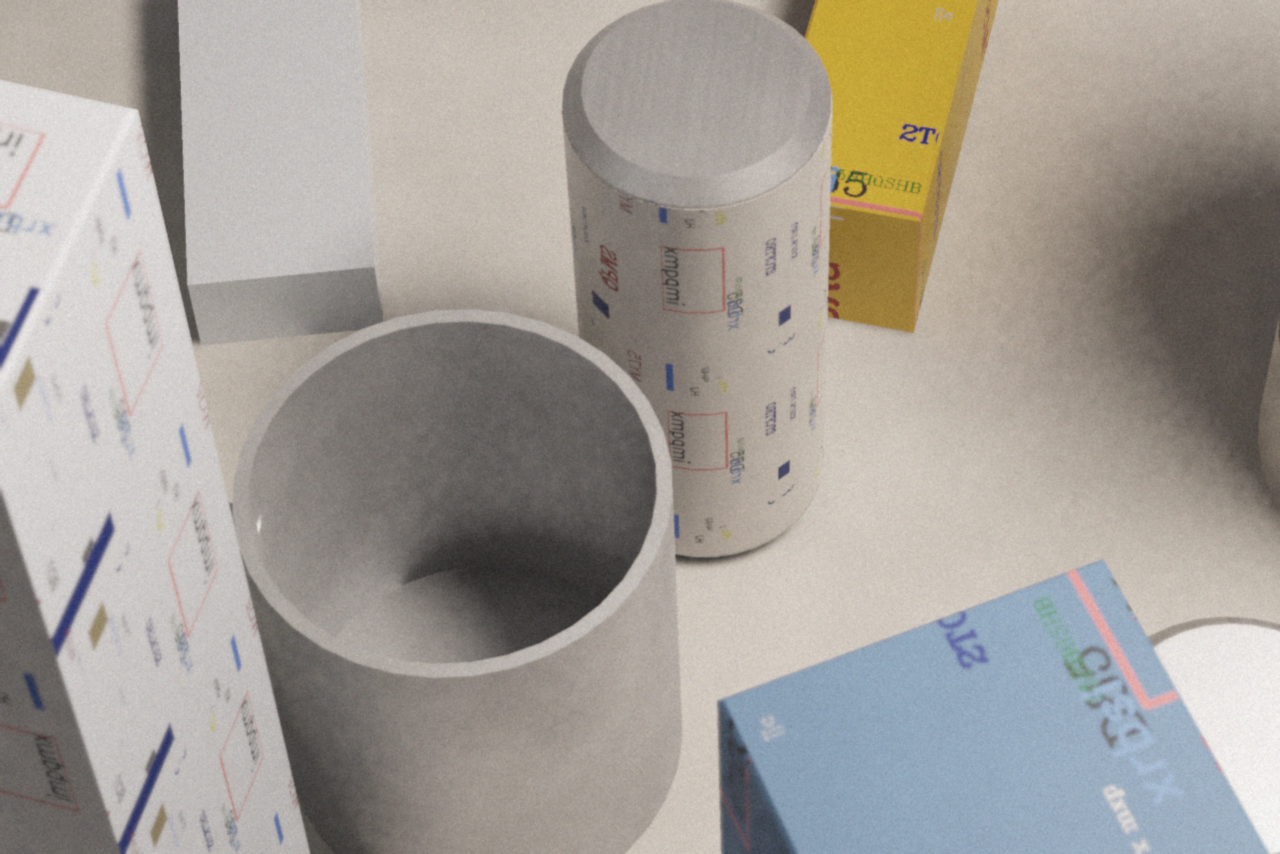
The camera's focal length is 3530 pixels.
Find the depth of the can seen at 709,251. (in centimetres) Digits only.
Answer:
68.9
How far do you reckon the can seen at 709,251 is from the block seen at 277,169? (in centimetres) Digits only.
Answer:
16.7
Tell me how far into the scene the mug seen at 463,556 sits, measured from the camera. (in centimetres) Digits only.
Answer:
77.7
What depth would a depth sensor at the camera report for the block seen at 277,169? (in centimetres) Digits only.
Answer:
82.1
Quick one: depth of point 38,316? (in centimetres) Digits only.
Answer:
47.5
